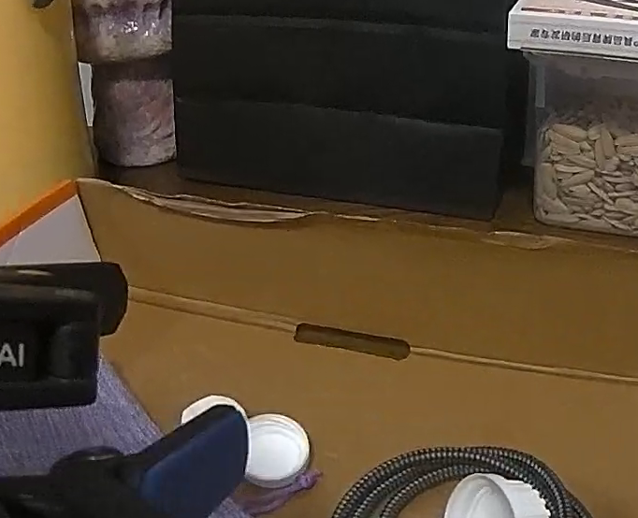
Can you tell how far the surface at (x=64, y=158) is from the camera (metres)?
0.464 metres
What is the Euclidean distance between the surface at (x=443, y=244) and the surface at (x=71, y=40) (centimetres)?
31.2 centimetres
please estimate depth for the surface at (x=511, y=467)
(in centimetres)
24.5 centimetres
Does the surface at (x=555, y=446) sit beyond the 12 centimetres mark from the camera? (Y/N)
Y
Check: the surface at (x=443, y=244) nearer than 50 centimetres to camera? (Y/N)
Y
